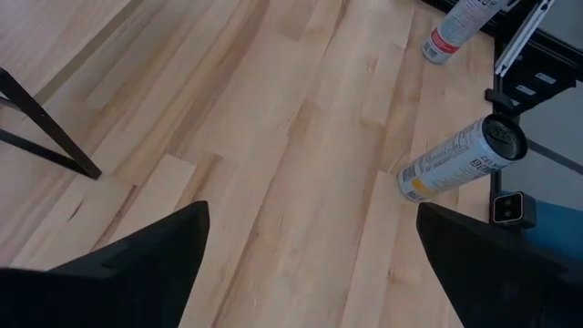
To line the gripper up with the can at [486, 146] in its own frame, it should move 184 mm to the right and 26 mm down.
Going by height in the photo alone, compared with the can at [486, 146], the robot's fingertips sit lower.
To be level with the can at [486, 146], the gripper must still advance 189 mm.
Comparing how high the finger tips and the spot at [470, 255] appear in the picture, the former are higher.
